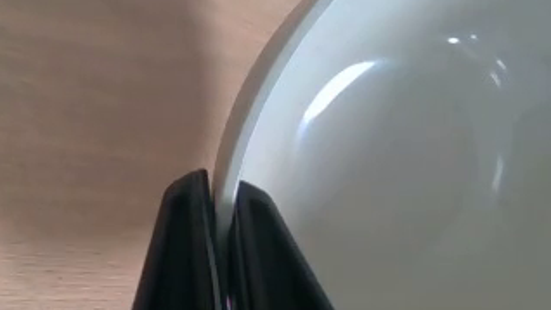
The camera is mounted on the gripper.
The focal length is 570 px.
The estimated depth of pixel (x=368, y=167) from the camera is 17.2 cm.
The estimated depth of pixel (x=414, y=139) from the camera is 17.6 cm.
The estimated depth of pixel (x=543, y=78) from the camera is 18.2 cm.
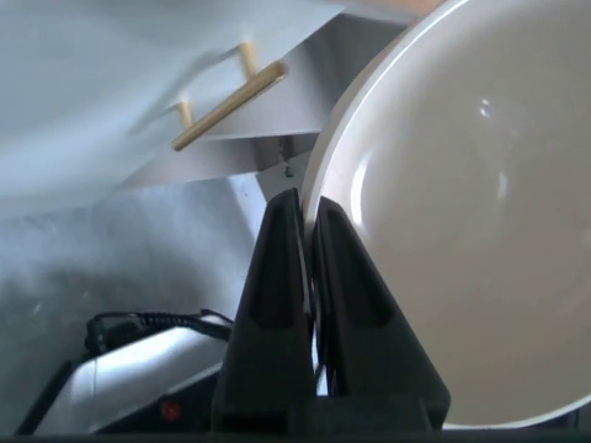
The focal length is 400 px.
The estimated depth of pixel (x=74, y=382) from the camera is 52.2 cm.
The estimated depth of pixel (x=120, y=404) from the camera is 56.0 cm.
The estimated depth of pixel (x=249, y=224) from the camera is 104.2 cm.
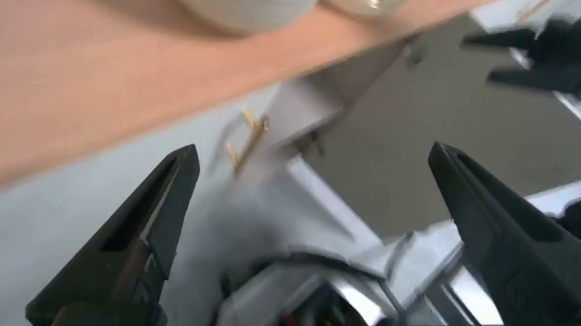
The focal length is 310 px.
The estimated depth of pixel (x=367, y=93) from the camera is 74.1 cm.
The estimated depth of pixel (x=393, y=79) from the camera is 68.2 cm.
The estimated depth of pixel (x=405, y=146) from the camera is 73.4 cm.
